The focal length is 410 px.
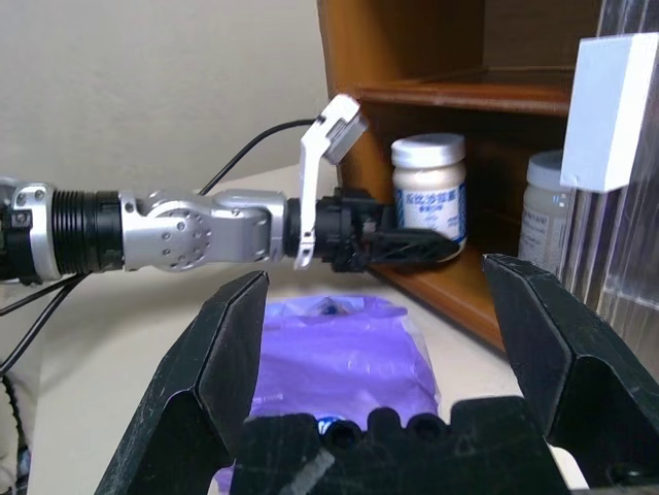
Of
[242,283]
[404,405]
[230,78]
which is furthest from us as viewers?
[230,78]

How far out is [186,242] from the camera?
26.7cm

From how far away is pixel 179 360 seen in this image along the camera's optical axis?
72 mm

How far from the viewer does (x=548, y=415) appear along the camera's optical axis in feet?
0.240

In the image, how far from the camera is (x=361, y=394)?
0.178m

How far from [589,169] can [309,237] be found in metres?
0.173

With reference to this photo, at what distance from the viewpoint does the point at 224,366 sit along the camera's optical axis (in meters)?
0.077

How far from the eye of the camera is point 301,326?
20.6 centimetres

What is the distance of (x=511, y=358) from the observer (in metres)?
0.092

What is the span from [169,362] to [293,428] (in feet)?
0.087

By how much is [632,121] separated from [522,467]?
0.162 meters

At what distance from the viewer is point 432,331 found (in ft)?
0.943

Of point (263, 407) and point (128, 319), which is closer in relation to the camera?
point (263, 407)

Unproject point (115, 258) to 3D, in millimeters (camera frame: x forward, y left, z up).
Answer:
(257, 133, -8)

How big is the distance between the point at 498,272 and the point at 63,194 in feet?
0.836

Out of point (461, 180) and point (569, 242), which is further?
point (461, 180)

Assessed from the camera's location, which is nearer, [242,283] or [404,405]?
[242,283]

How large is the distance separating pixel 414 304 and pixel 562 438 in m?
0.250

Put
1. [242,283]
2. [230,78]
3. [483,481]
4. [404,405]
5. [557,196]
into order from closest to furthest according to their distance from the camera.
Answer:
[483,481] < [242,283] < [404,405] < [557,196] < [230,78]

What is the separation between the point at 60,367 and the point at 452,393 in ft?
0.827

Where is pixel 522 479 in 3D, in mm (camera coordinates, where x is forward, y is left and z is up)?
(53, -26, -31)

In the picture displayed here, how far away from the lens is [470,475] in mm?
54

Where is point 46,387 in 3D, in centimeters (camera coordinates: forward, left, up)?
(24.9, 17.3, -8.8)
